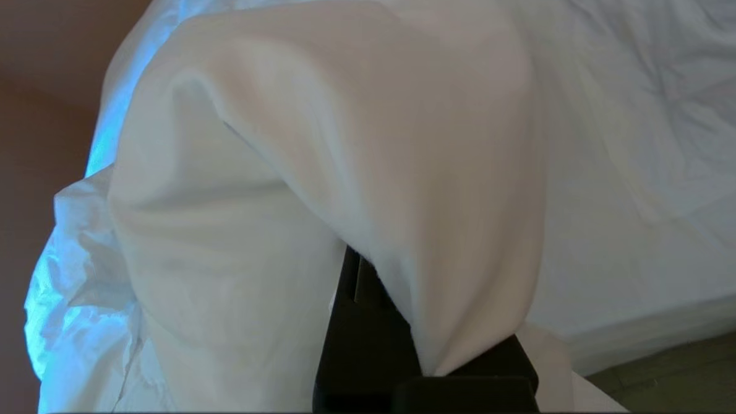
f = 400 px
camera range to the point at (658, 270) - 37.7cm
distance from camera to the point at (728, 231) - 35.1cm
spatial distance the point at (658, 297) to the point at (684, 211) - 8.5cm
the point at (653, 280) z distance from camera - 37.8cm
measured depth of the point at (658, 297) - 37.5cm
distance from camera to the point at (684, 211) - 36.8cm
